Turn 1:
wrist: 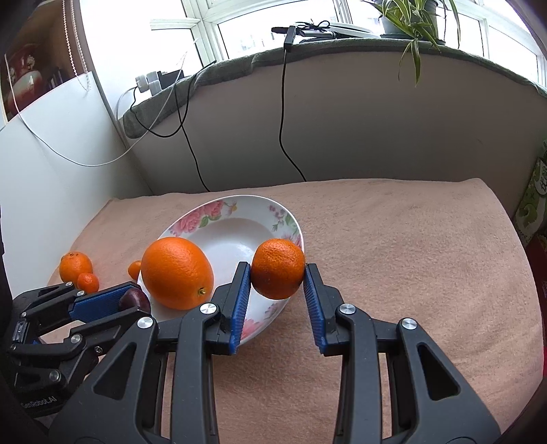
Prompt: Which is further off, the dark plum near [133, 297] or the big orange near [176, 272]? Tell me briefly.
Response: The big orange sits farther back.

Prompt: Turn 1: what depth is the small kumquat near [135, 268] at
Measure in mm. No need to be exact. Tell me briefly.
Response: Its depth is about 225 mm.

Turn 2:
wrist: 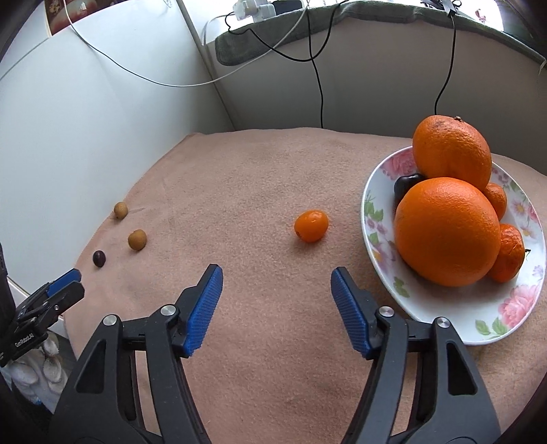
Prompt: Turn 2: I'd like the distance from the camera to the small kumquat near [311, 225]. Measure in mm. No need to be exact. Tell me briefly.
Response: 162 mm, roughly.

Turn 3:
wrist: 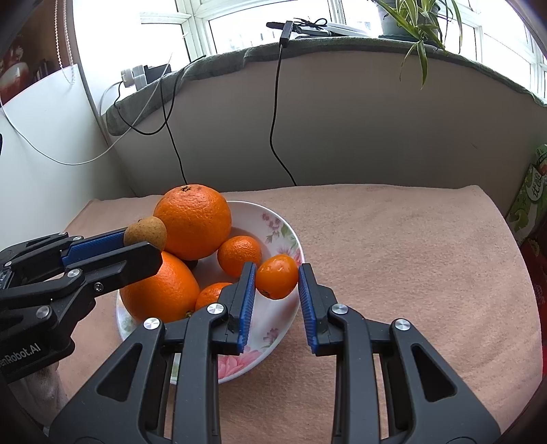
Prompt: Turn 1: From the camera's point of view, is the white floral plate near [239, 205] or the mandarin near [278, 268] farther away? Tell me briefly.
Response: Probably the white floral plate.

